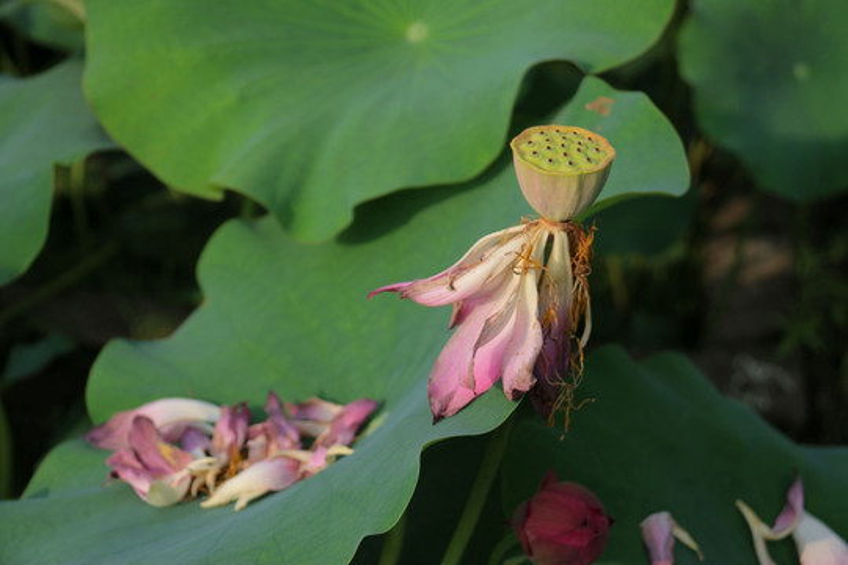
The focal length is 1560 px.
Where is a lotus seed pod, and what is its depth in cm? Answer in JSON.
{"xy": [561, 168], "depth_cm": 91.3}
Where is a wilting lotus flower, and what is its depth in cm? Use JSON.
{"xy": [523, 283], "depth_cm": 95.4}
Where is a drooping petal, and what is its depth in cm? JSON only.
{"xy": [464, 272], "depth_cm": 96.9}
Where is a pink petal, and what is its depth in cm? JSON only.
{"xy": [462, 355], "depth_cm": 99.2}
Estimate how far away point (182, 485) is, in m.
1.181
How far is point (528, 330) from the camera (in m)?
0.954
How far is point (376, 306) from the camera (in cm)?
131.9
